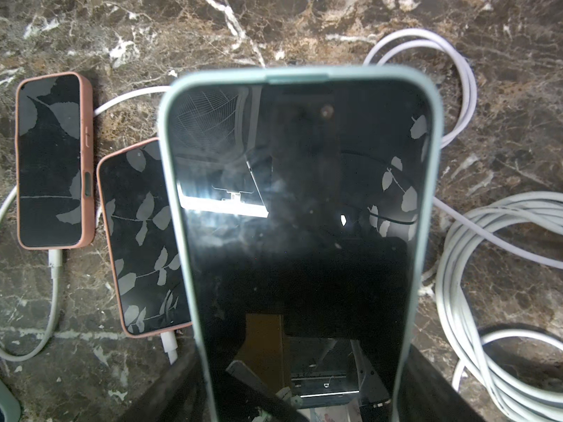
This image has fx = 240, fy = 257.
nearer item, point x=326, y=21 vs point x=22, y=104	point x=326, y=21
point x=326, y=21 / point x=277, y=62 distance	5.2cm
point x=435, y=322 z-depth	16.1cm
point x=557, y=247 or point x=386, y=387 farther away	point x=557, y=247
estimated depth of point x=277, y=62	20.7cm
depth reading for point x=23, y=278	24.6cm
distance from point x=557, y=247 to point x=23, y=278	45.0cm
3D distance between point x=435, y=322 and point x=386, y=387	10.6cm
